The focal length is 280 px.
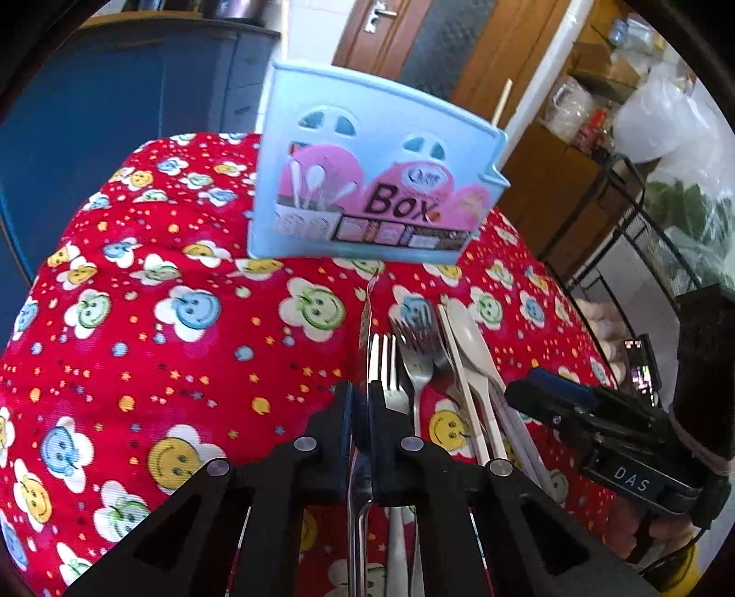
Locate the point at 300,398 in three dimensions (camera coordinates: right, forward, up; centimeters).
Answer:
(-3.2, 14.1, -4.3)

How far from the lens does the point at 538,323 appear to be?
0.804ft

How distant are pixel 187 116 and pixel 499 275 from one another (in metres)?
0.873

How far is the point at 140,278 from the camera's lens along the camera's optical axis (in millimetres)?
145

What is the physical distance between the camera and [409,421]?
93 millimetres

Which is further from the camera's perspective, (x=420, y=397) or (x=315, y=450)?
(x=420, y=397)

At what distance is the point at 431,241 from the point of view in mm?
219

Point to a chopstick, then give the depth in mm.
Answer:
(456, 363), 160 mm

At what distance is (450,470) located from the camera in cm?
6.8

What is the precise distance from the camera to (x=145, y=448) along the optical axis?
93 millimetres

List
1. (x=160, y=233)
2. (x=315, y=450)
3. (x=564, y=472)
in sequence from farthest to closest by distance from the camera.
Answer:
(x=160, y=233), (x=564, y=472), (x=315, y=450)

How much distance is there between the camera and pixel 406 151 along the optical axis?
145 millimetres

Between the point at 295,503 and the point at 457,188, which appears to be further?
the point at 457,188

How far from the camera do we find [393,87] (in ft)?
0.370

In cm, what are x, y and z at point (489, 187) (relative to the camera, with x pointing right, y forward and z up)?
(9.7, 18.5, 9.7)

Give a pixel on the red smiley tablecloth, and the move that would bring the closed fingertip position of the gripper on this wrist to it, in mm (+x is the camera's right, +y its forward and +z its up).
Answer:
(152, 331), offset (-113, -7, 26)

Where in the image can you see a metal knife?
[369,331]

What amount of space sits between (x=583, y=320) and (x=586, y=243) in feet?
1.443

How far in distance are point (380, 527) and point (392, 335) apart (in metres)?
0.112

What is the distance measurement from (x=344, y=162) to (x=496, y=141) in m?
0.104
